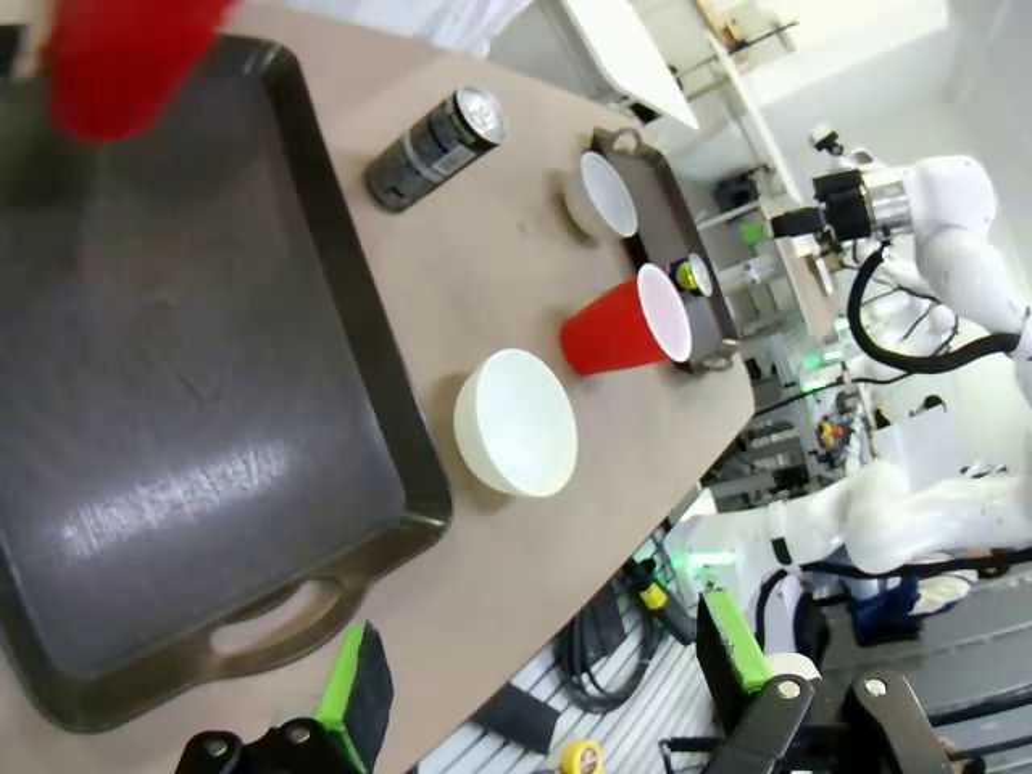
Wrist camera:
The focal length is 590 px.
### With x increasing to the right across the image, is the x-coordinate of the can at (463, 128) greater than that of the red cup at (636, 326)?
no

### Swinging the camera right or left would put the tray at (216, 447) farther from the centre of view. Which is it?
right

### From the camera's view, does putting your hand on the right side of the red cup at (636, 326) and pushing move the red cup at (636, 326) toward the can at (463, 128)?
yes

### Which image half, left or right, should the arm drop a lid in so it is on the other side from the tray at (216, 447)?
right

